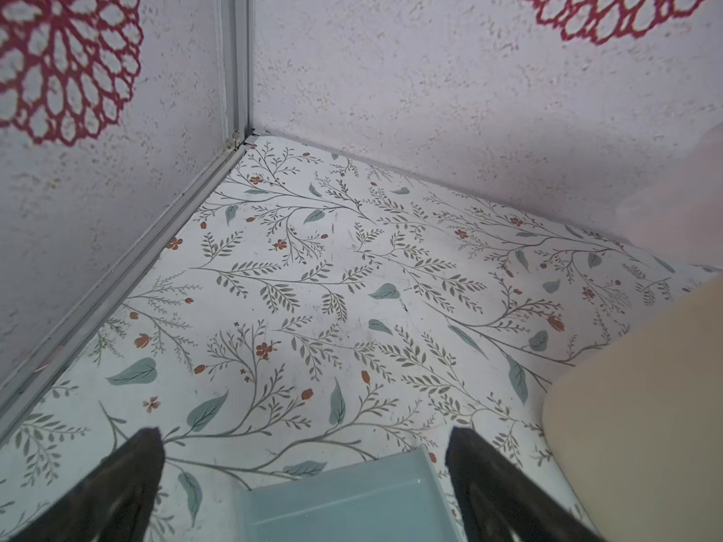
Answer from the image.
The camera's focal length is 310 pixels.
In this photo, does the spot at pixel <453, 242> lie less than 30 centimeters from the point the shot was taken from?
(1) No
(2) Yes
(1)
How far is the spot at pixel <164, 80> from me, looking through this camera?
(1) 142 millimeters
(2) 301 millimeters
(2)
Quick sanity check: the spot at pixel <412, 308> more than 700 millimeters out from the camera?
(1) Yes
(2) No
(2)
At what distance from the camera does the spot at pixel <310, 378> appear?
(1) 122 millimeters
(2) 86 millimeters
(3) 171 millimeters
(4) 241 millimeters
(4)
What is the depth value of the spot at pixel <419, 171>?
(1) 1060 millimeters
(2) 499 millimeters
(2)
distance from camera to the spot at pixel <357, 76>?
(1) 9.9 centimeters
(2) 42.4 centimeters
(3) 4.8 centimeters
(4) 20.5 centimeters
(2)
